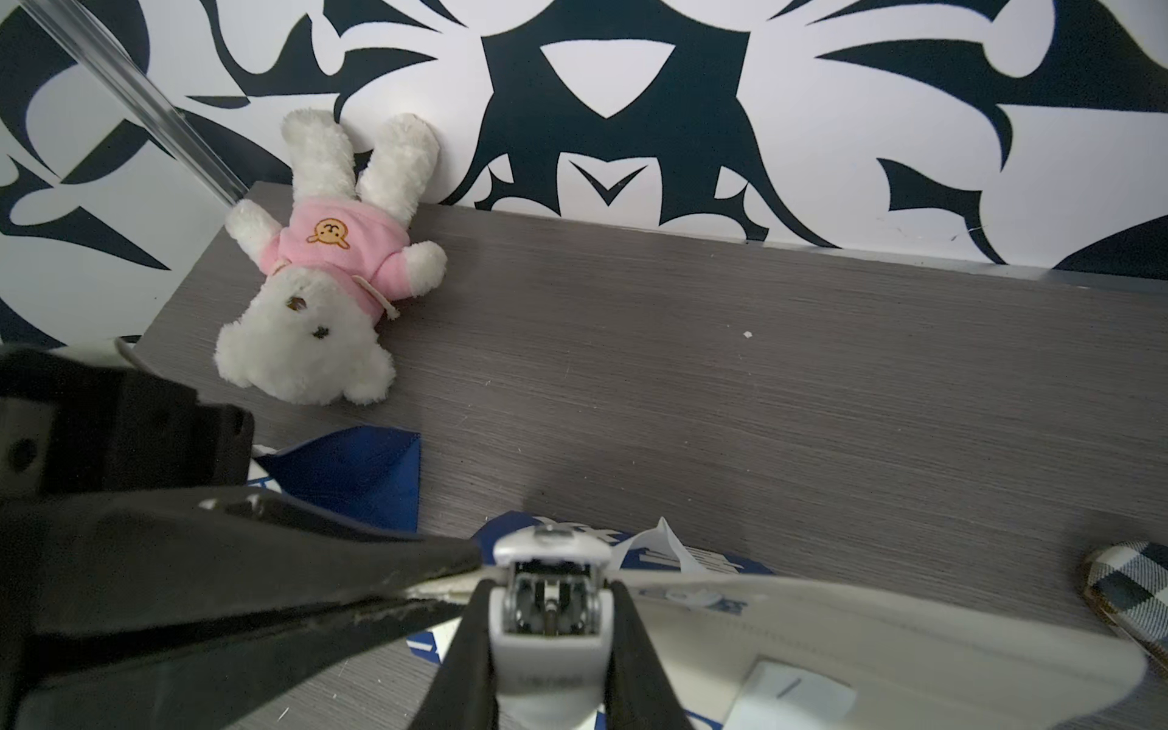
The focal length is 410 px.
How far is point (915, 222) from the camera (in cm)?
39.0
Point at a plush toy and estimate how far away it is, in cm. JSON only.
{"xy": [342, 262], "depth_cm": 40.5}
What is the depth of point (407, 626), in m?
0.092
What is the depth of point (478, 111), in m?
0.429
